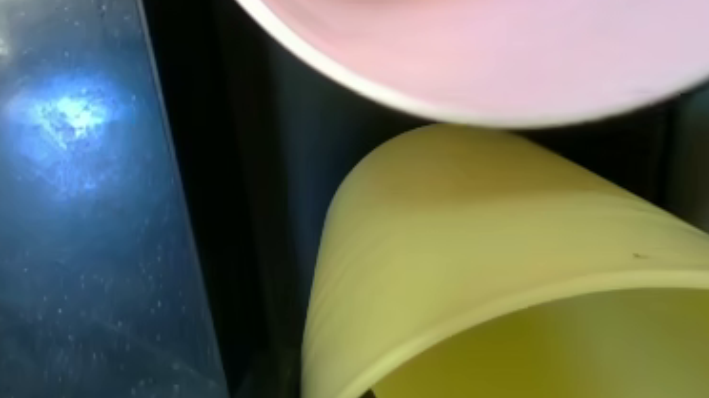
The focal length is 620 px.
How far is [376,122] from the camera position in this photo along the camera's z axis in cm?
15.3

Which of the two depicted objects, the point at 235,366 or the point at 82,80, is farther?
the point at 235,366

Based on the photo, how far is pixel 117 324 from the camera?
0.169 meters

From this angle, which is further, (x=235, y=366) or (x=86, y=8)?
(x=235, y=366)

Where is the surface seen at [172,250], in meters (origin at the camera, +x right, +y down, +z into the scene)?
(-0.049, 0.014, 0.163)

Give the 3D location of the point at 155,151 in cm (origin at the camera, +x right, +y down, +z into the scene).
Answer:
(-5.0, -1.2, 15.0)

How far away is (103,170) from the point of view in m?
0.150

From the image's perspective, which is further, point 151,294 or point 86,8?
point 151,294

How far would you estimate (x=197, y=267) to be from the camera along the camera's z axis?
0.166 m

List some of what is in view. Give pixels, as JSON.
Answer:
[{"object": "tilted yellow cup", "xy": [532, 288]}]

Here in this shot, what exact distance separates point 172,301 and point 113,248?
2.3 centimetres

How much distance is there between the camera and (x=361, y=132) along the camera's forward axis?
15.3cm

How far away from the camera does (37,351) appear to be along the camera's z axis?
169mm

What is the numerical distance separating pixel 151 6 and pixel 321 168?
0.056 meters

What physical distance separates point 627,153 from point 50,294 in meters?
0.156

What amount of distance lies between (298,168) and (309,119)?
13 mm

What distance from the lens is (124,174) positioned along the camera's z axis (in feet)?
0.496

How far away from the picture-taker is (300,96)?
14.7 cm
